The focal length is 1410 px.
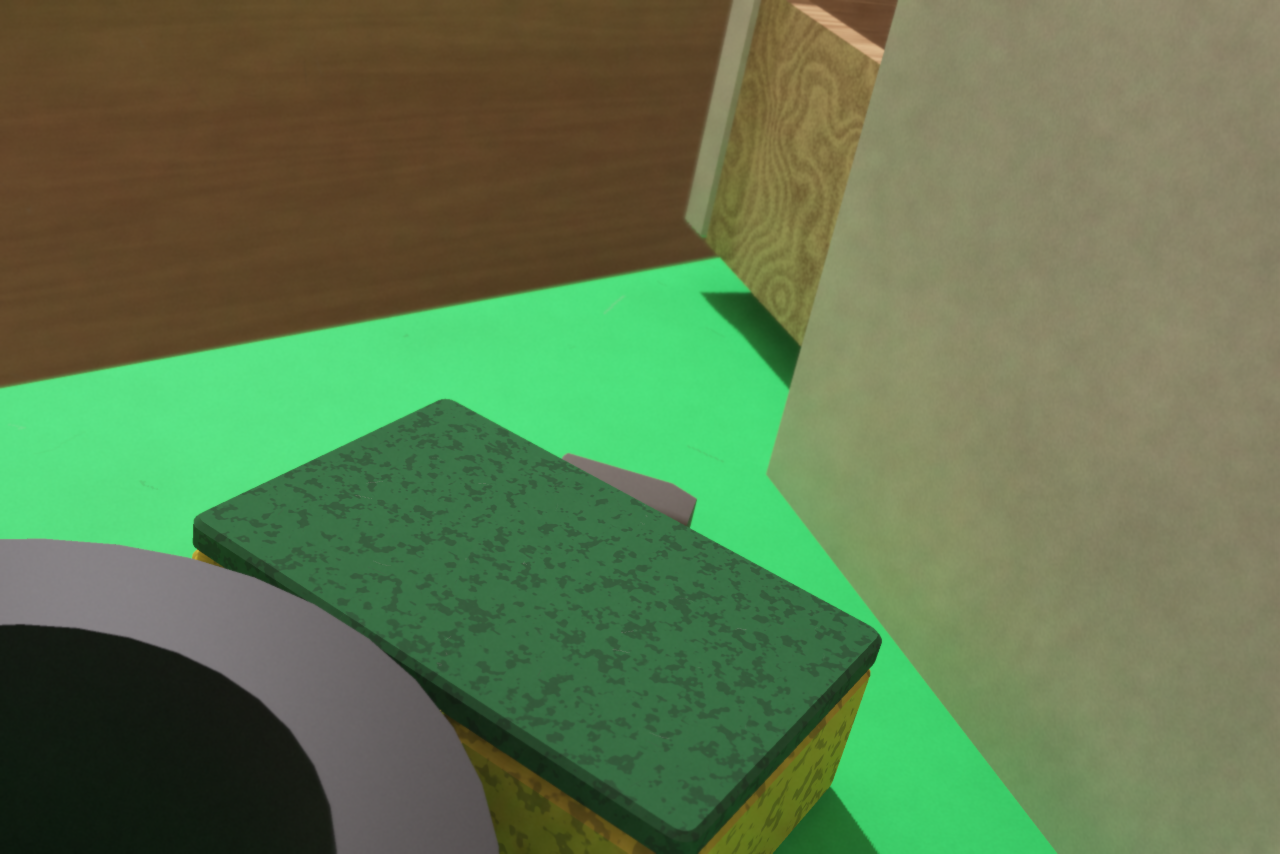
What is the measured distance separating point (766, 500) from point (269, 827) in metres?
0.17

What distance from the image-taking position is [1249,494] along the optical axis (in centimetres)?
20.4

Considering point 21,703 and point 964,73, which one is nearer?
point 21,703

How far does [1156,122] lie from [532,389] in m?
0.17

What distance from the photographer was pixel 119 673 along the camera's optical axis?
0.596 ft

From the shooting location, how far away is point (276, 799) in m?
0.18

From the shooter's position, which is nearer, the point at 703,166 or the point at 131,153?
the point at 703,166

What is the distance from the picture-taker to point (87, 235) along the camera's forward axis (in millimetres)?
493

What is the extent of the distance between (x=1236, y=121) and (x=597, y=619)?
12.1 centimetres

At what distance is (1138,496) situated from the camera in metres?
0.23

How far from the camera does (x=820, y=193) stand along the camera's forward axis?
0.35 metres

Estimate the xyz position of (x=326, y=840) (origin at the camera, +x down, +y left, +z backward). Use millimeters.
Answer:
(48, 37, -164)

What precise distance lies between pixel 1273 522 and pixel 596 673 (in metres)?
0.10

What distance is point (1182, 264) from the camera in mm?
215

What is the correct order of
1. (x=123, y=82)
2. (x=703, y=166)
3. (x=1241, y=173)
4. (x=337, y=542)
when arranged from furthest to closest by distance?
1. (x=123, y=82)
2. (x=703, y=166)
3. (x=337, y=542)
4. (x=1241, y=173)

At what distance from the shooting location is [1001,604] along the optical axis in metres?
0.26

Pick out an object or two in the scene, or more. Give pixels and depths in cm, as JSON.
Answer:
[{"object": "sponge", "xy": [566, 636], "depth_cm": 21.6}]

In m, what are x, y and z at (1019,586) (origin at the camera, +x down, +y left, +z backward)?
(0.029, -0.068, -0.252)
